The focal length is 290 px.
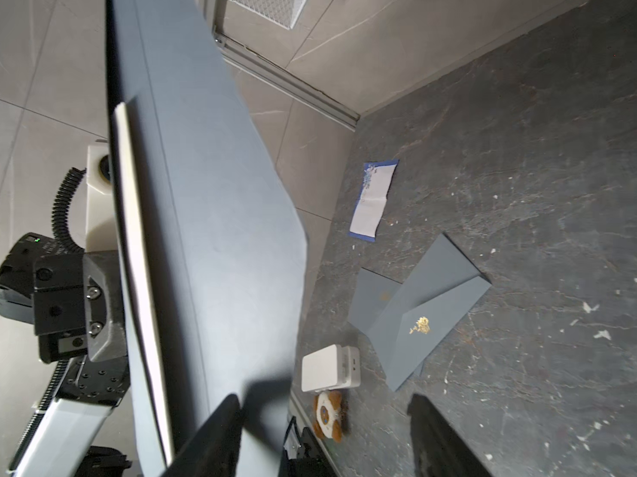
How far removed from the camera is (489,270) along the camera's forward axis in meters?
0.358

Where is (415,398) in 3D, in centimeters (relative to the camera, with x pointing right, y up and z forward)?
(3.0, -4.7, 8.8)

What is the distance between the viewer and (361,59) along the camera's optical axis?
2.021ft

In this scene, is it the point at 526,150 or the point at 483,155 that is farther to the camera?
the point at 483,155

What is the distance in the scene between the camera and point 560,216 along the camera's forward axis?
11.90 inches

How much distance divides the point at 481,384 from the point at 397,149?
1.415 feet

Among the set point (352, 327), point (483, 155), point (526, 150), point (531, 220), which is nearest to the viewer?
point (531, 220)

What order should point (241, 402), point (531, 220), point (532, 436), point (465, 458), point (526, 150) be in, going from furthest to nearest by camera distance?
point (526, 150), point (531, 220), point (532, 436), point (241, 402), point (465, 458)

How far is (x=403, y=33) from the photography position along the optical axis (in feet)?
1.687

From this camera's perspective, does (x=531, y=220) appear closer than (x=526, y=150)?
Yes

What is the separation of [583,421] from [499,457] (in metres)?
0.094

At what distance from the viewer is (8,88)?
1.888 feet

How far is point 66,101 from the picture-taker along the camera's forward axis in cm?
60.9

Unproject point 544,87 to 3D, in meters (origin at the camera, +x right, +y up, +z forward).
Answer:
(0.285, 0.177, 0.354)

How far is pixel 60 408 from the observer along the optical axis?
0.938ft

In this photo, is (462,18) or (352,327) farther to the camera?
(352,327)

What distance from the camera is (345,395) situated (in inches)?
21.70

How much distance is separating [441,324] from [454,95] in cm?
36.3

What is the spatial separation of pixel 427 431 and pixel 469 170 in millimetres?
424

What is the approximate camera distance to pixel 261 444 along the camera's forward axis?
8.7 cm

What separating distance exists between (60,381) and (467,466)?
1.173 ft

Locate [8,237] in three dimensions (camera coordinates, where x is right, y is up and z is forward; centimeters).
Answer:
(-60.6, 0.1, 59.0)

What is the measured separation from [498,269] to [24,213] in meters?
0.847
